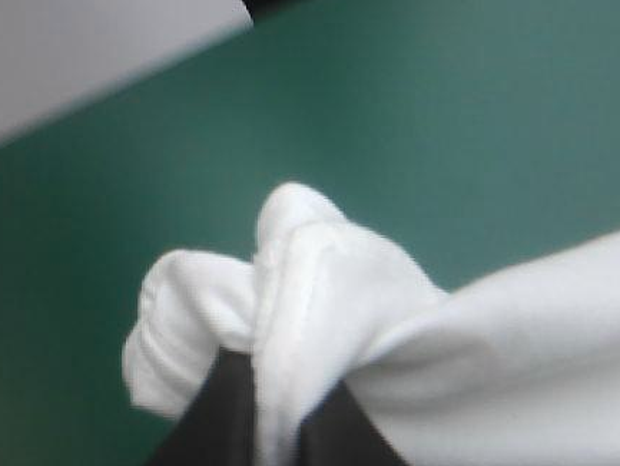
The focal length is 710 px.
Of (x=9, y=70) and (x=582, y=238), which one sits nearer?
(x=582, y=238)

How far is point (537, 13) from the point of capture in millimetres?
666

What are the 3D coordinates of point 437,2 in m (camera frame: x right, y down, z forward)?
(0.123, -0.225, 0.690)

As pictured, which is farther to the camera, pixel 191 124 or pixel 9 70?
pixel 9 70

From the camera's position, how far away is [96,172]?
65.2cm

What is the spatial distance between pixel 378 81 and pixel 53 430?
16.00 inches

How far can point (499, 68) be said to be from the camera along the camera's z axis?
64.1cm

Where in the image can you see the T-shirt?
(321, 313)

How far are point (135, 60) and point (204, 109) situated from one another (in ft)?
4.473

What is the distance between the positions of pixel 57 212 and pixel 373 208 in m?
0.286

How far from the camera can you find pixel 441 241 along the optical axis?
1.855 ft

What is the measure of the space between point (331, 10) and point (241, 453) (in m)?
0.671

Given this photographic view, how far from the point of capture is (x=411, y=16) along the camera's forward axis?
687mm

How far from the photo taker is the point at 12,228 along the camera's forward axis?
63.5 centimetres

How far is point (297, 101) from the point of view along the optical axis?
0.657 meters

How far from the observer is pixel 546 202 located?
1.862ft

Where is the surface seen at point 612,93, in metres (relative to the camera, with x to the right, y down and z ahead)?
(0.253, -0.117, 0.610)
